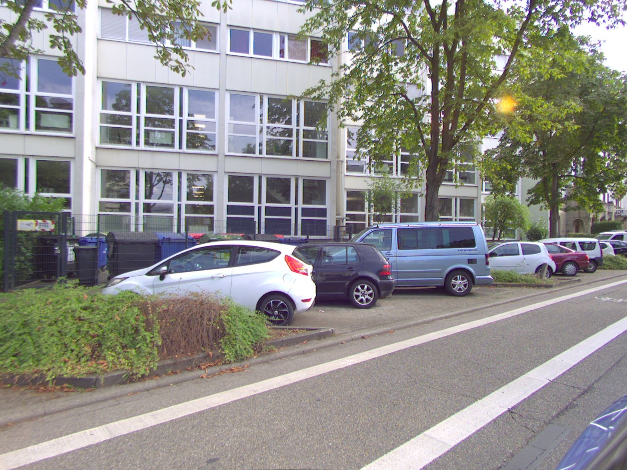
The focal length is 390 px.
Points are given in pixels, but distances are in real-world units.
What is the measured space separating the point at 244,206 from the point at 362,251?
10396 mm

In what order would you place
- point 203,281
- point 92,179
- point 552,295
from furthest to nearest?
1. point 92,179
2. point 552,295
3. point 203,281

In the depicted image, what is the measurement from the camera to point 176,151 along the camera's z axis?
17066mm

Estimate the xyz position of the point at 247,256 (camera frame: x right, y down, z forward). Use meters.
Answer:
(-1.28, 0.41, 7.52)

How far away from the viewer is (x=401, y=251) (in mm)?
10711

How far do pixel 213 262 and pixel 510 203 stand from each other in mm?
28374

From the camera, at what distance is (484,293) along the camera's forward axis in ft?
35.5

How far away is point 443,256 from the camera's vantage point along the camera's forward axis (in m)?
10.7

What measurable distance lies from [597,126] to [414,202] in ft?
32.8

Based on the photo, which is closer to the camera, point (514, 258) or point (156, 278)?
point (156, 278)

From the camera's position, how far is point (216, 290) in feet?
21.1

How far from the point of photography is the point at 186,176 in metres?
19.2

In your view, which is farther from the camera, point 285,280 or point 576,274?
point 576,274

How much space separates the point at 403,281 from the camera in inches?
421

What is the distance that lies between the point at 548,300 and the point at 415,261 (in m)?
3.19

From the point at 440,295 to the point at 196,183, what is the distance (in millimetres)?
13377

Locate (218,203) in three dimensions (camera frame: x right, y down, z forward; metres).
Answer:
(-4.39, -1.40, 17.61)

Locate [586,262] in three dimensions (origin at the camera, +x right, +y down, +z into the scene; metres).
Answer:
(11.55, 1.10, 17.22)

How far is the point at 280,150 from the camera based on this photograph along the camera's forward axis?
20.6 m

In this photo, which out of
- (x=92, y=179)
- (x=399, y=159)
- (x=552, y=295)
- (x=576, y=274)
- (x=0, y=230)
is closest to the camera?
(x=0, y=230)

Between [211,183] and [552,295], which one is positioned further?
[211,183]

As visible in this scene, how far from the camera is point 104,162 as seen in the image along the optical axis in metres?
16.2

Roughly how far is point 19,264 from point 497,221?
29.4 meters
